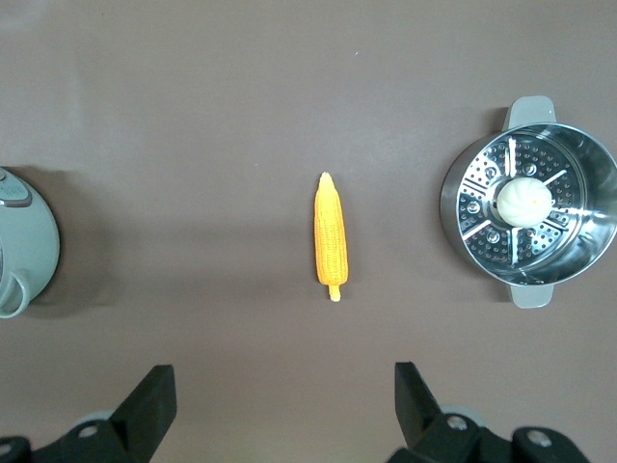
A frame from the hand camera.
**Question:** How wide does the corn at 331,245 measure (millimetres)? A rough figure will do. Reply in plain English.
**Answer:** Something like 47 mm.

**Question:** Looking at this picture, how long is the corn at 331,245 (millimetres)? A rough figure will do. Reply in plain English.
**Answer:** It's about 211 mm long.

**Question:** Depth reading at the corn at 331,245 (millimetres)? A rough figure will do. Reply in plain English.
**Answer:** It's 584 mm away.

